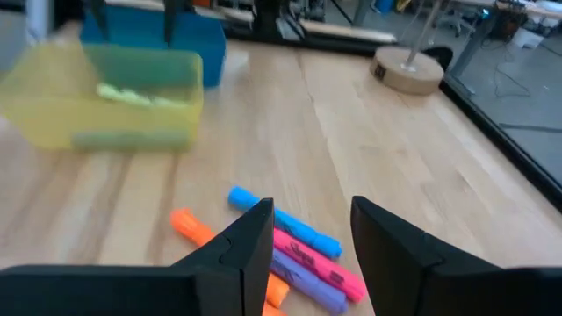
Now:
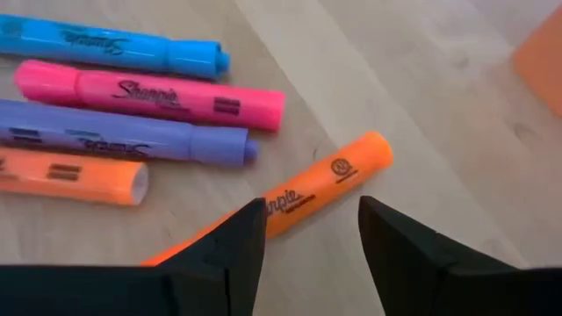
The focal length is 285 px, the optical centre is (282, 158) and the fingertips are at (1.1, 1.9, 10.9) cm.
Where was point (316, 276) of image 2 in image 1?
out of view
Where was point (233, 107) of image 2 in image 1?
[339, 280]
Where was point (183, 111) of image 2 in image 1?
[313, 270]
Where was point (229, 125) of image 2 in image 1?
[335, 287]
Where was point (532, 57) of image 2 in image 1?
out of view
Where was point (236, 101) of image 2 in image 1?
[342, 277]
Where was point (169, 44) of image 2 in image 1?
[317, 236]
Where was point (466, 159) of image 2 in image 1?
out of view
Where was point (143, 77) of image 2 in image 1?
[300, 243]
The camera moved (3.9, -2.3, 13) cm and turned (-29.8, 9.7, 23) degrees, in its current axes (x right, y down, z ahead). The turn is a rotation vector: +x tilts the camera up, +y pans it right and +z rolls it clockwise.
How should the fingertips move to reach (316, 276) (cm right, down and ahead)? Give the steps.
Same point in image 1: out of view, so can't triangulate
Depth ≈ 11.9 cm
Right of the camera = (x − centre x) × depth / focal length = (316 − 282) × 11.9 / 285 = 1.4 cm
Down from the camera = (y − centre y) × depth / focal length = (276 − 158) × 11.9 / 285 = 4.9 cm
From the fingertips = (right, down, depth) − fingertips = (1.4, 4.9, 11.9) − (1.1, 1.9, 10.9) = (0.3, 3.0, 1.0) cm
Would the fingertips close on that exact spot? no
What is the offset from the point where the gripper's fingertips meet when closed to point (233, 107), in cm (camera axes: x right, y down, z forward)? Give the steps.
Same point in image 1: (339, 280)
Lens distortion: small
With the camera's turn undone = (339, 280) rotated by (29.8, -9.7, -23) degrees = (299, 108)
Parallax in x = 299 − 233 = 66 px
Pixels from centre = 299 − 282 = 17 px
Depth = (focal length × move right − pixels from centre × move ahead) / parallax = (285 × 3.9 − 17 × 13) / 66 = (1111.5 − 221) / 66 = 890.5 / 66 = 13.5 cm
Right of the camera = (x − centre x) × depth / focal length = (233 − 282) × 13.5 / 285 = -2.3 cm
Down from the camera = (y − centre y) × depth / focal length = (107 − 158) × 13.5 / 285 = -2.4 cm
From the fingertips = (right, down, depth) − fingertips = (-2.3, -2.4, 13.5) − (1.1, 1.9, 10.9) = (-3.4, -4.3, 2.6) cm
Would the fingertips close on that exact spot? no
